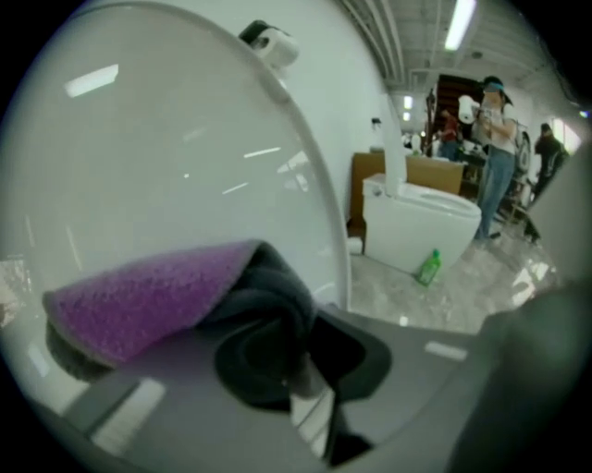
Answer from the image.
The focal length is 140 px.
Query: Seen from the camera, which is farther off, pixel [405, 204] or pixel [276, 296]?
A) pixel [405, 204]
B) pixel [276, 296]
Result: A) pixel [405, 204]
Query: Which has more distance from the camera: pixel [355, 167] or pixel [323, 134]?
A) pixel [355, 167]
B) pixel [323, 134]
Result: A) pixel [355, 167]
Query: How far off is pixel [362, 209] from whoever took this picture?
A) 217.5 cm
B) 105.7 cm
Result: B) 105.7 cm
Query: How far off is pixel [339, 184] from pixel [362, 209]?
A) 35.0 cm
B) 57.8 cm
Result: A) 35.0 cm
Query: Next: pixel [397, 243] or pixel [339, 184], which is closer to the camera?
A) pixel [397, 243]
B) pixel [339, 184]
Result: A) pixel [397, 243]
